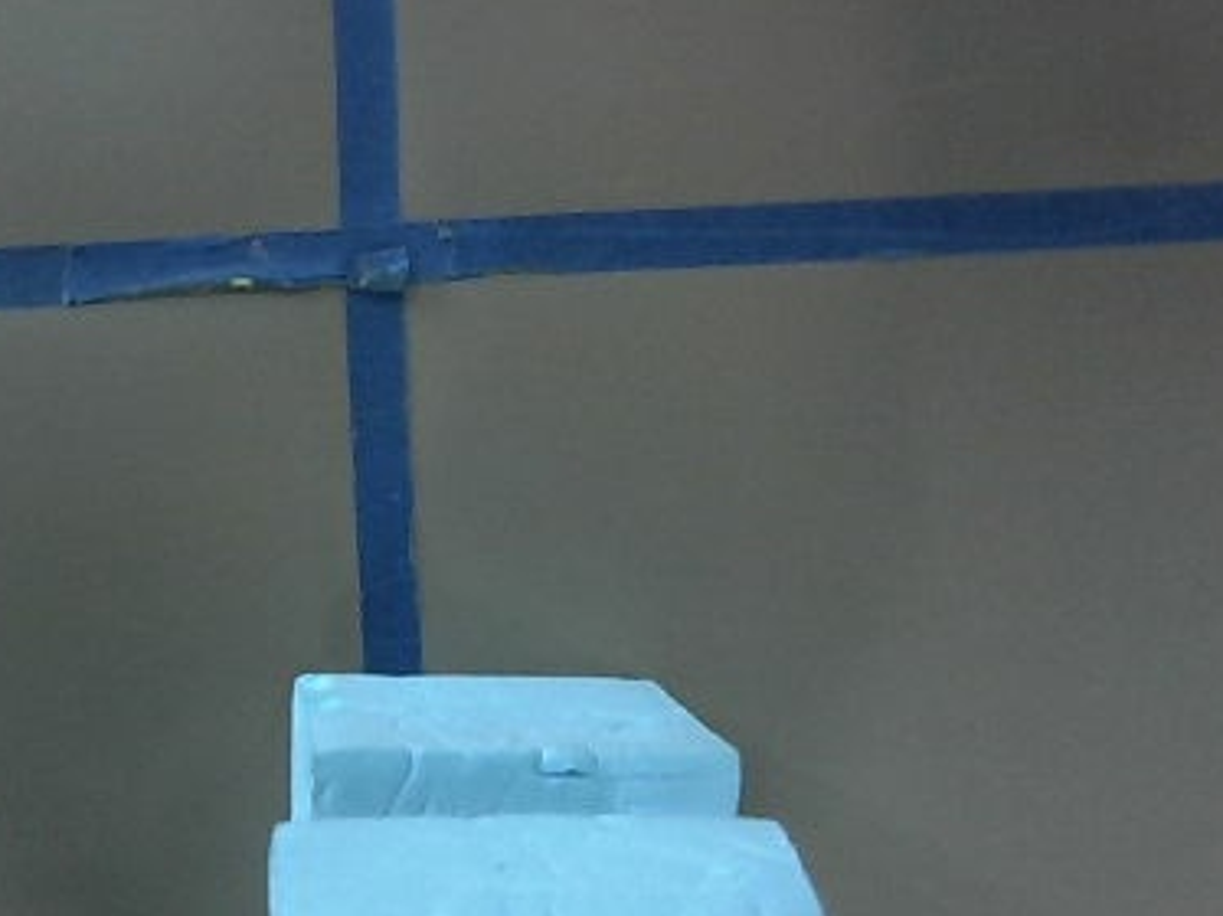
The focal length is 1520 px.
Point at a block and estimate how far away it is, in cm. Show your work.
Position in the image: (430, 740)
Endpoints: (292, 747), (730, 747)
Span in pixels = 730 − 292 = 438 px
Actual span ≈ 6.7 cm
Depth = focal length × actual span ÷ span in pixels = 1520 × 6.7 ÷ 438 = 23.3 cm
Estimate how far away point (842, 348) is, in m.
0.257
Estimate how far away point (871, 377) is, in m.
0.258
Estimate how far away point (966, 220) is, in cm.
25.6
